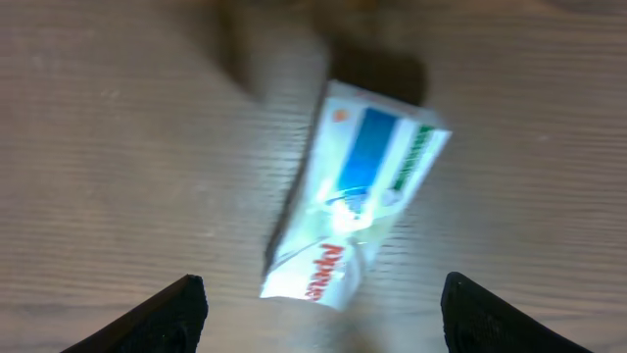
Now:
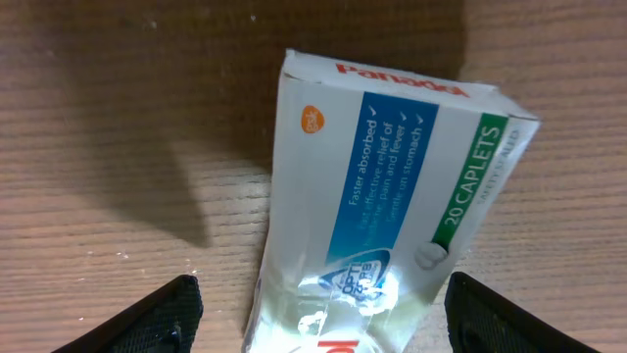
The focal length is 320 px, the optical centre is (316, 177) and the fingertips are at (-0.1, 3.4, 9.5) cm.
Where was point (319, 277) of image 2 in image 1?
[329, 202]
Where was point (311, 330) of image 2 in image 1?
[318, 235]
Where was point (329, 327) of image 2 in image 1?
[329, 234]
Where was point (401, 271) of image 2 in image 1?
[373, 204]
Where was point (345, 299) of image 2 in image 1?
[341, 218]
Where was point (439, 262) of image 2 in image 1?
[393, 203]
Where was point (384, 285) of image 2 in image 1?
[363, 212]
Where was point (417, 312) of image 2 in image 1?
[381, 235]
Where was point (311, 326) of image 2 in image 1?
[318, 231]
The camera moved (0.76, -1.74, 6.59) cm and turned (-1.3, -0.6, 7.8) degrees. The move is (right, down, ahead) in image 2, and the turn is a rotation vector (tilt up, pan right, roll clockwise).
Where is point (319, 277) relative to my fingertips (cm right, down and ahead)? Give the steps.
Match in image 1: (329, 202)
Lens distortion: small
With the camera's turn undone = (329, 202) rotated by (1.3, 0.6, -7.8) degrees = (335, 193)
Disparity in y = 193 - 277 = -84 px
Pixels from centre = 193 - 177 = 16 px
Depth = (focal length × move down - pixels from centre × move ahead) / disparity = (320 × (-1.74) - 16 × 6.59) / (-84) = (-556.8 - 105.44) / (-84) = -662.24 / (-84) = 7.9 cm
Right of the camera = (x - centre x) × depth / focal length = (319 - 316) × 7.9 / 320 = 0.1 cm
Down from the camera = (y - centre y) × depth / focal length = (277 - 177) × 7.9 / 320 = 2.5 cm
Offset = (right, down, depth) - fingertips = (0.1, 2.5, 7.9) - (-0.1, 3.4, 9.5) = (0.2, -0.9, -1.6) cm
Between the fingers? maybe
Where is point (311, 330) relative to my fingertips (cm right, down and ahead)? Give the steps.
Match in image 1: (318, 235)
Lens distortion: small
With the camera's turn undone = (318, 235) rotated by (1.3, 0.6, -7.8) degrees = (329, 227)
Disparity in y = 227 - 330 = -103 px
Pixels from centre = 227 - 177 = 50 px
Depth = (focal length × move down - pixels from centre × move ahead) / disparity = (320 × (-1.74) - 50 × 6.59) / (-103) = (-556.8 - 329.5) / (-103) = -886.3 / (-103) = 8.6 cm
Right of the camera = (x - centre x) × depth / focal length = (311 - 316) × 8.6 / 320 = -0.1 cm
Down from the camera = (y - centre y) × depth / focal length = (330 - 177) × 8.6 / 320 = 4.1 cm
Offset = (right, down, depth) - fingertips = (-0.1, 4.1, 8.6) - (-0.1, 3.4, 9.5) = (0.0, 0.7, -0.9) cm
Between the fingers? yes
